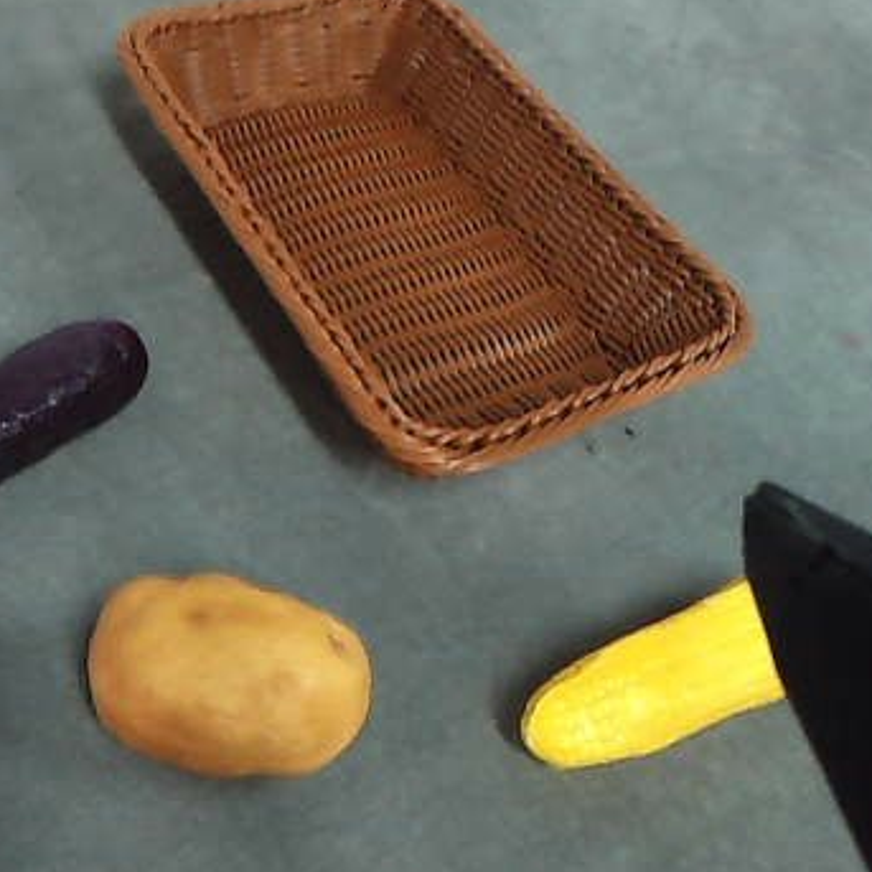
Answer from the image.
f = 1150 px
Looking at the image, how far left or right of the fingertips is the brown potato at pixel [224, 674] in cm?
Answer:
left: 4.2 cm
Self-check: in my camera frame, up or down to aim at the yellow corn cob at pixel [687, 672]?
Answer:
down
in gripper-cam coordinates, is the brown potato at pixel [224, 674] an up move or a down move?
Answer:
down
Figure out whether the yellow corn cob at pixel [687, 672] lies left or right of the hand.
Answer:
right
What forward advance puts the fingertips level with the eggplant at pixel [82, 369] in cm?
Answer:
about 29.6 cm
The brown wicker basket at pixel [489, 293] within 100 cm of the fingers' ends? Return a boolean.
Answer:
true
